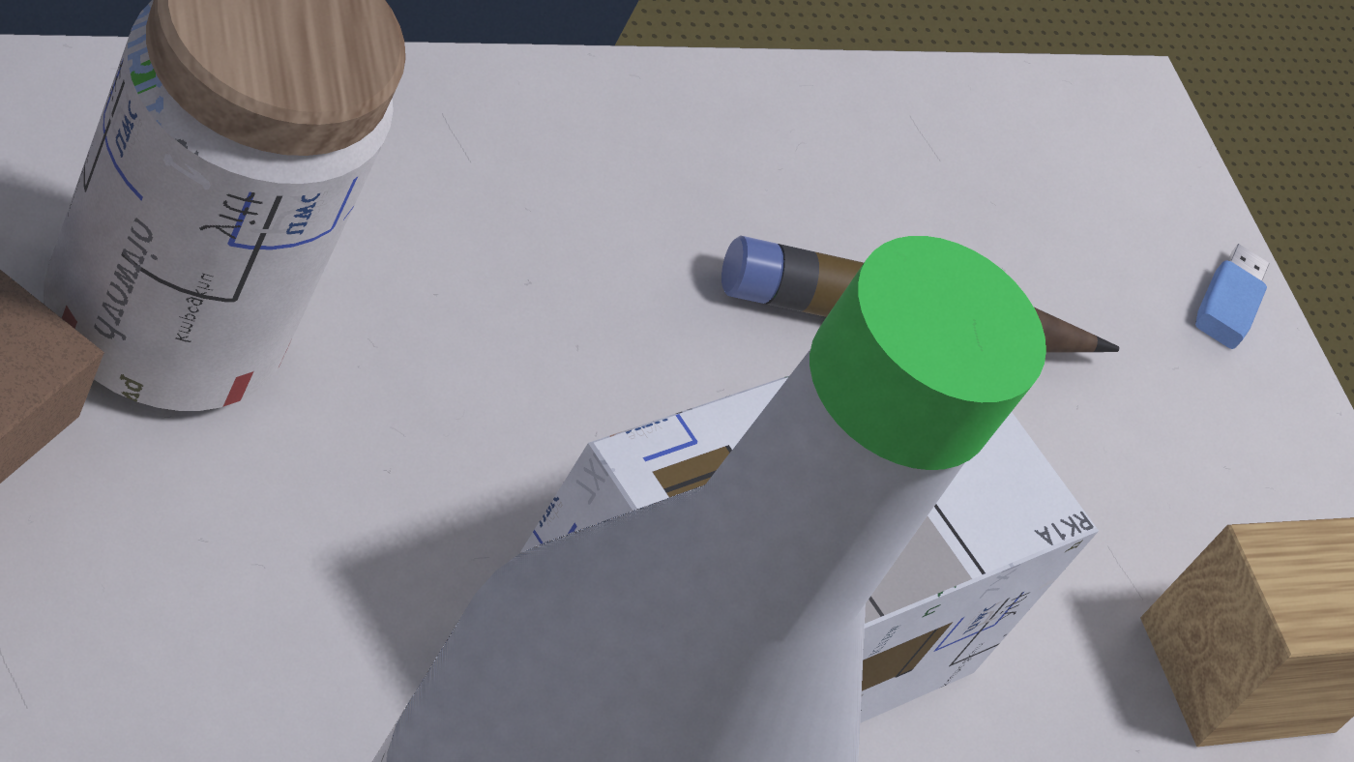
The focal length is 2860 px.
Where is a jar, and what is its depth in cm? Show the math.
Position in the image: (220, 189)
Edges: (92, 142), (342, 230)
Size in pixels = √((342 − 92)² + (230 − 142)²) = 265 px
Physical size ≈ 6.2 cm
Distance = focal length × physical size / size in pixels = 2860 × 6.2 / 265 = 66.9 cm
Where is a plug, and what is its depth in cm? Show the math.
Position in the image: (1233, 297)
Edges: (1210, 285), (1258, 306)
Size in pixels = √((1258 − 1210)² + (306 − 285)²) = 52 px
Physical size ≈ 1.7 cm
Distance = focal length × physical size / size in pixels = 2860 × 1.7 / 52 = 93.5 cm
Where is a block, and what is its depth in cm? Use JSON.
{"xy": [1262, 632], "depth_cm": 76.6}
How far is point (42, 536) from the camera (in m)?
0.691
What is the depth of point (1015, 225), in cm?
89.4
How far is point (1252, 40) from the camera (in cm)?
222.9
